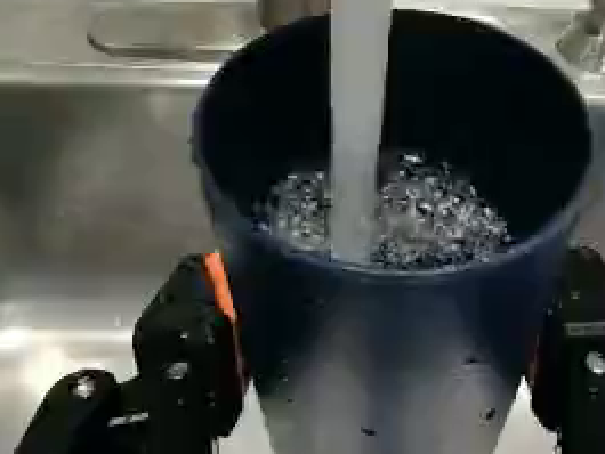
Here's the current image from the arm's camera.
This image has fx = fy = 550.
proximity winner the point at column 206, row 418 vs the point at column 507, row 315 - the point at column 507, row 315
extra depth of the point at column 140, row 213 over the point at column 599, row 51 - 3.0 inches
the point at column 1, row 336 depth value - 17.0 inches
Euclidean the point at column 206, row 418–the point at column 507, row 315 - 2.7 inches
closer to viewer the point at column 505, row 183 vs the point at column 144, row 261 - the point at column 505, row 183
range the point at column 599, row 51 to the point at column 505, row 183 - 10.0 inches
